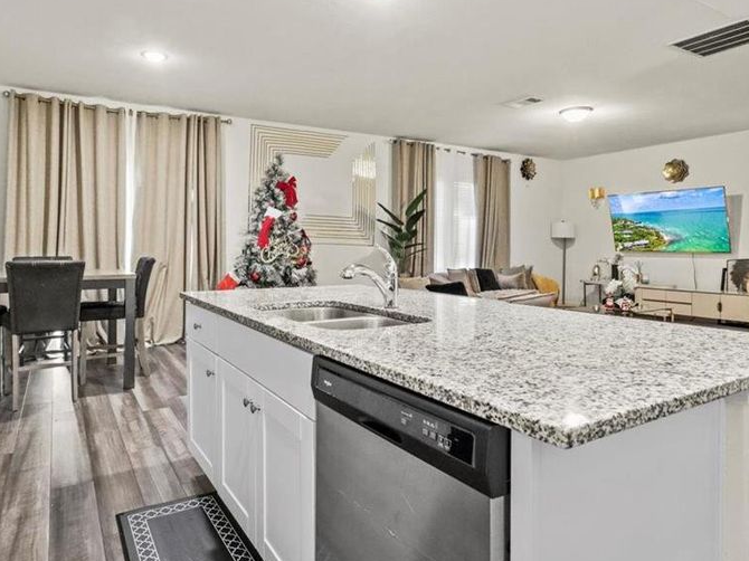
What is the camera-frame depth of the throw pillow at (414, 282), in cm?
584.4
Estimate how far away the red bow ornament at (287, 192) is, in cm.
504.3
